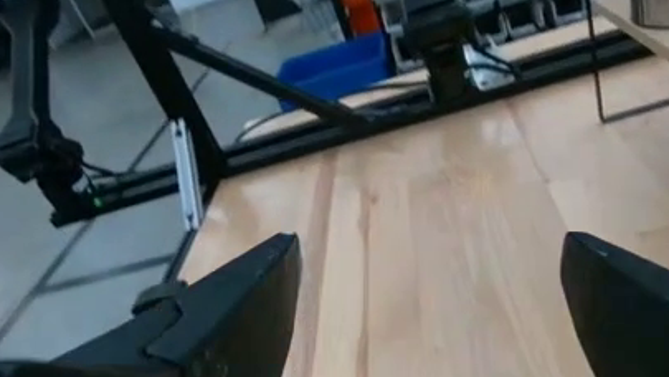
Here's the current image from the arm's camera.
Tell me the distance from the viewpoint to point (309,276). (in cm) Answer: 54.5
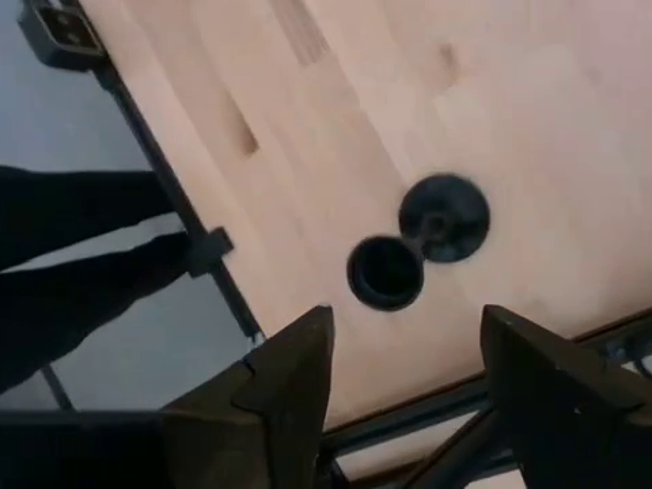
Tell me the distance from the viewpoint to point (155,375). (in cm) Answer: 157.9
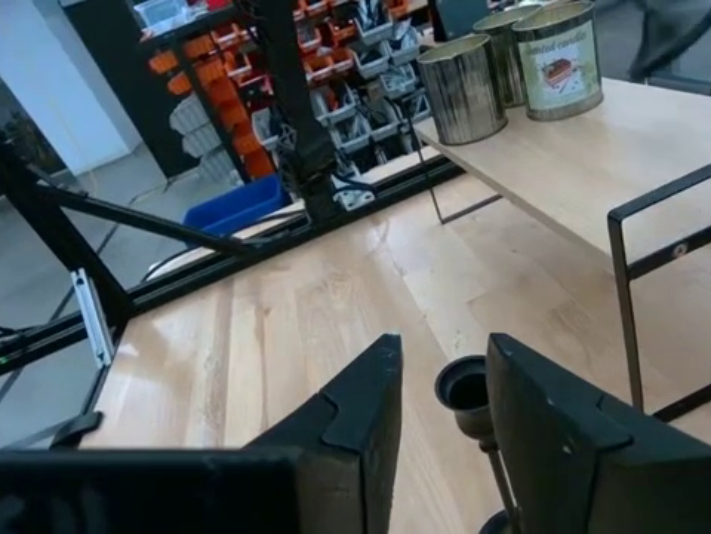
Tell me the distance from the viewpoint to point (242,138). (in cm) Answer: 278.9
